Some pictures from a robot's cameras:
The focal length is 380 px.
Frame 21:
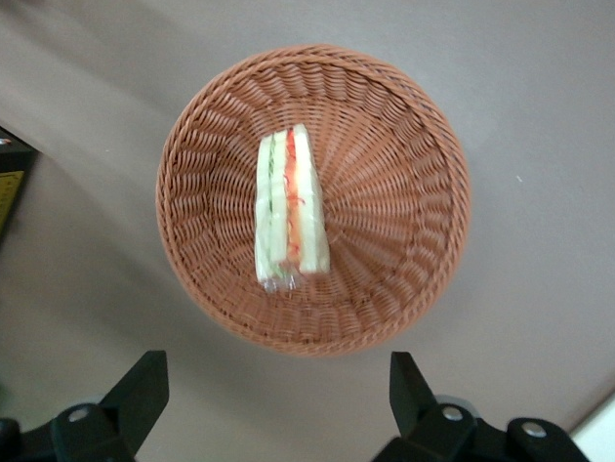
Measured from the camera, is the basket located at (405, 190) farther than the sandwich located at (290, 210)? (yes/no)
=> Yes
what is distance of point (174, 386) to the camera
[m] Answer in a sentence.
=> It's roughly 0.481 m from the lens.
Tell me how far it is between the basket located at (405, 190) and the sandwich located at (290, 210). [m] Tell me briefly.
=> Estimated: 0.129 m.
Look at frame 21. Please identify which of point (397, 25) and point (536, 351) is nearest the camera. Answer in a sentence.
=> It looks like point (397, 25) is nearer.
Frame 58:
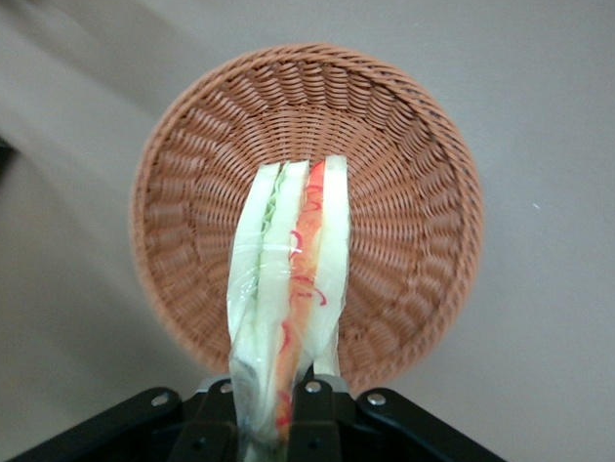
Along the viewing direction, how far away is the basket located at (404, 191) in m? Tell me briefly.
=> Close to 0.336 m.
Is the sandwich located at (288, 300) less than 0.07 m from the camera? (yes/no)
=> No
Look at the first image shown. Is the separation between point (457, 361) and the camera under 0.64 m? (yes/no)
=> Yes
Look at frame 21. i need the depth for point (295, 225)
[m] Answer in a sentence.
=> Point (295, 225) sits about 0.309 m away.
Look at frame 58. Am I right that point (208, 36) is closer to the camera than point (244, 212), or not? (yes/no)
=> No
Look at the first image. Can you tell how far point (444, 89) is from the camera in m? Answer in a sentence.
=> Point (444, 89) sits about 0.363 m away.
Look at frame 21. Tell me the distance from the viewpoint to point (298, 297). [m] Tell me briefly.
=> Maybe 0.414 m.
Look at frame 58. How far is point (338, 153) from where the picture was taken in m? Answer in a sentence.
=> It's roughly 0.333 m from the lens.
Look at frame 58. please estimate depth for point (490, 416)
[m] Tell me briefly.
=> Roughly 0.360 m.
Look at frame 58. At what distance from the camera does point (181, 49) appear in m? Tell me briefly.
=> Looks like 0.362 m.
